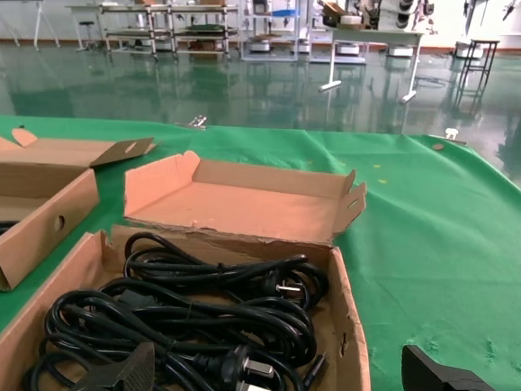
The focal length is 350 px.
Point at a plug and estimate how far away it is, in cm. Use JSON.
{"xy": [228, 369], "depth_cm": 22.9}
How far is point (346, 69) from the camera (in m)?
4.07
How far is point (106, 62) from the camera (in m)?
4.71
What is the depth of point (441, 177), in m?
0.53
